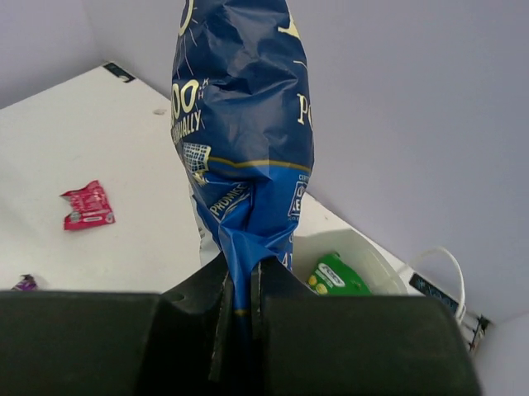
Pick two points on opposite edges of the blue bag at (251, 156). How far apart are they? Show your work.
Actual size ≈ 4.7 cm
Edges: (178, 156), (313, 156)
Size in pixels = 313 - 178 = 135 px
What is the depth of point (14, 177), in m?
0.678
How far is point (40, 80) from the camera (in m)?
0.862
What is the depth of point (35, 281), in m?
0.560
